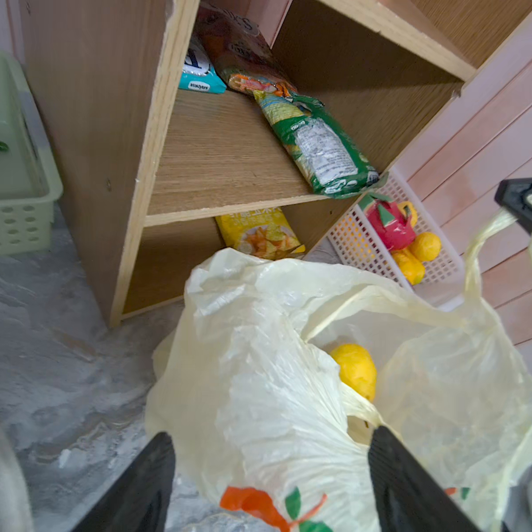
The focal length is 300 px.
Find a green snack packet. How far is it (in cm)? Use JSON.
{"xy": [338, 170], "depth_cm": 30.7}
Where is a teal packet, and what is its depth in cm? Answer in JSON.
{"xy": [198, 78], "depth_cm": 29.2}
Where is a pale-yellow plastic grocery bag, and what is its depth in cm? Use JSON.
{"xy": [252, 403], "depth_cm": 16.9}
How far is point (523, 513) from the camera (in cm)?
48.1
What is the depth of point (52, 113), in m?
0.282
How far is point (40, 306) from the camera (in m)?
0.300
